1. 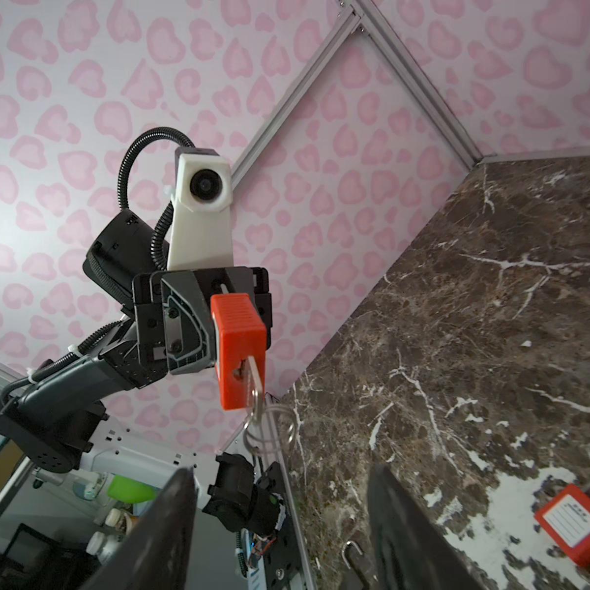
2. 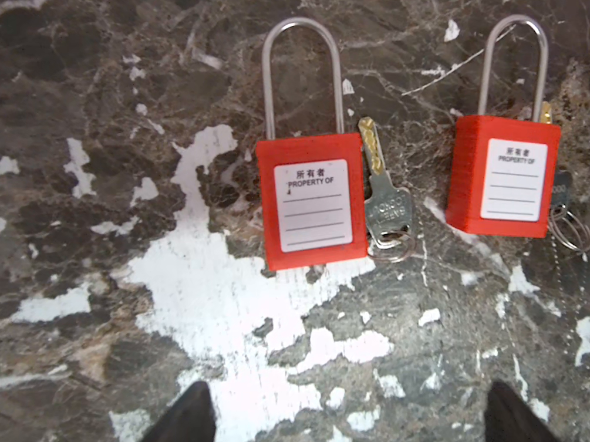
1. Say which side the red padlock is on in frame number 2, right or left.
Right
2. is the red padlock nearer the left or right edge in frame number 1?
Right
